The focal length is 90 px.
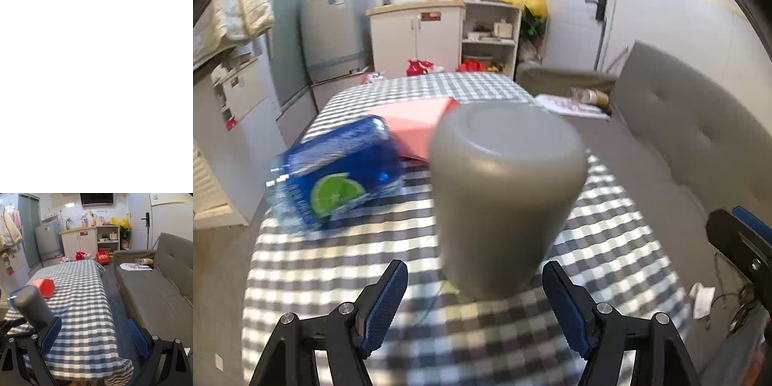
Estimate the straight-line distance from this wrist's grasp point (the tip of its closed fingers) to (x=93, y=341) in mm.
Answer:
73

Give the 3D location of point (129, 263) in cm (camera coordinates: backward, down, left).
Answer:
(-99.6, -31.1, -39.0)

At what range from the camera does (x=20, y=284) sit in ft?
3.618

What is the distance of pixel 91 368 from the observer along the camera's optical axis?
118 mm

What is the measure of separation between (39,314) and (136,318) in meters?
0.503

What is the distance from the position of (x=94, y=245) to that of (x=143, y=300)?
1594 millimetres

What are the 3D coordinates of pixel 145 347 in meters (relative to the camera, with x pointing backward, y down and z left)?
(-0.061, 0.051, -0.044)

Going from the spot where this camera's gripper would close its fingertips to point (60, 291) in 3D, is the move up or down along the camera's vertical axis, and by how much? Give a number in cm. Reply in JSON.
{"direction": "up", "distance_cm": 3.3}

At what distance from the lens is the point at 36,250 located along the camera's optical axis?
1.566 meters

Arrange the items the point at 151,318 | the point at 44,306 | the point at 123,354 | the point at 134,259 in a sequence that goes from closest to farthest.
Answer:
the point at 44,306 → the point at 151,318 → the point at 123,354 → the point at 134,259

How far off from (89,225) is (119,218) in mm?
780

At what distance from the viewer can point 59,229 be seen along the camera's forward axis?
1.646 meters

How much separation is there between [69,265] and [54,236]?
149.7cm

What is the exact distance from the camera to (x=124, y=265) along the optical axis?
0.945 meters

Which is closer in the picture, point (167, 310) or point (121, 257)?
point (167, 310)

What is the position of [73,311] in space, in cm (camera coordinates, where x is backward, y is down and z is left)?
(-23.4, 5.8, 6.2)

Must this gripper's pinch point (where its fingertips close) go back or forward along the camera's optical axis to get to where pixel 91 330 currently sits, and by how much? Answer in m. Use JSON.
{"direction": "forward", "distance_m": 0.056}

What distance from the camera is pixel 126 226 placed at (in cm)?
156.4

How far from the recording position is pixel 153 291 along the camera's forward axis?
0.579 metres

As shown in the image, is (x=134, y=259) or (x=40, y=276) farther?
(x=134, y=259)

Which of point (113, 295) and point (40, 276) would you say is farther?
point (113, 295)

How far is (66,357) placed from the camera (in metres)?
0.137

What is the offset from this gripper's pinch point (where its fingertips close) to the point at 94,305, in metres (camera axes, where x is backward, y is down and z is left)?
(-0.119, 0.001, 0.004)

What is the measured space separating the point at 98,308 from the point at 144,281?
0.614m

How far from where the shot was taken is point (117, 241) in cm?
175.8

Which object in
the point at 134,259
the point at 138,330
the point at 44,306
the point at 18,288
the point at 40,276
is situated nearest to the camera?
the point at 138,330

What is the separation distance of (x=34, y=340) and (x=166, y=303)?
666 mm
